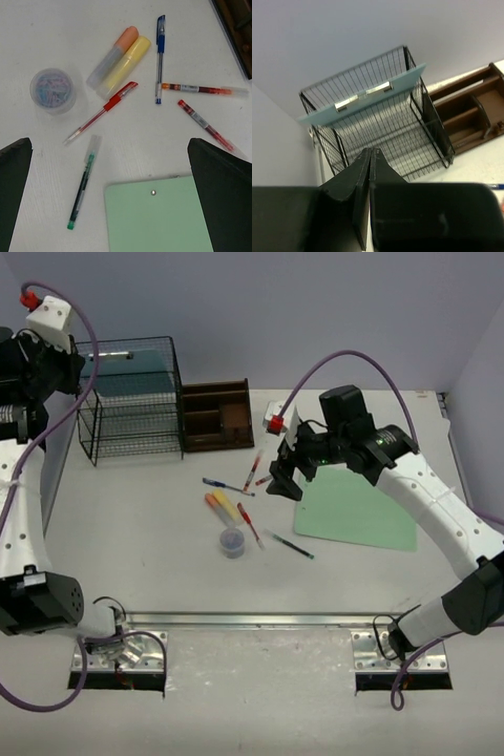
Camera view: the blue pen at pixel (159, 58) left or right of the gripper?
right
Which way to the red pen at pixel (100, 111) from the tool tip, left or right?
left
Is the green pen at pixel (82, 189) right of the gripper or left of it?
left
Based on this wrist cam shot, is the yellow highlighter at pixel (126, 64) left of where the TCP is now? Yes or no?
no
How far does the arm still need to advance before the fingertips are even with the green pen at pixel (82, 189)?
8.5 centimeters
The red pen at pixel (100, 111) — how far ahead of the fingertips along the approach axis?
18.5 centimeters
